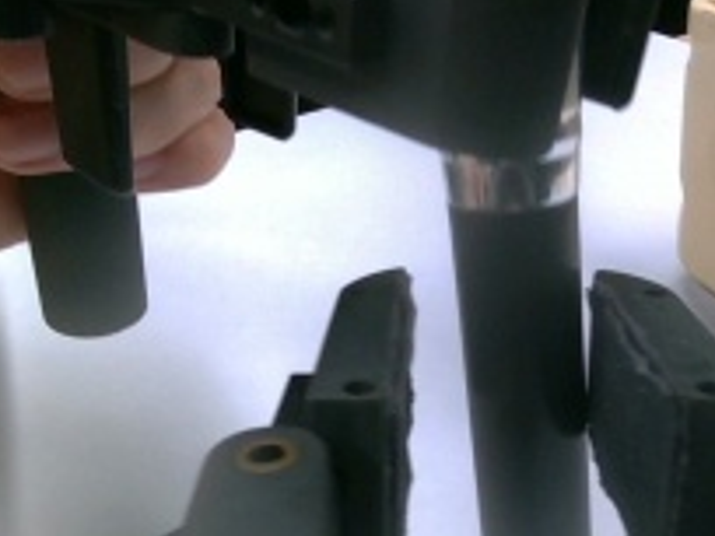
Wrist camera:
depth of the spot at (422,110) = 8.1 cm
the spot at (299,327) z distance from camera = 31.6 cm
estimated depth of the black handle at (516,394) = 9.2 cm
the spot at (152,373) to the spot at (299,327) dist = 6.0 cm
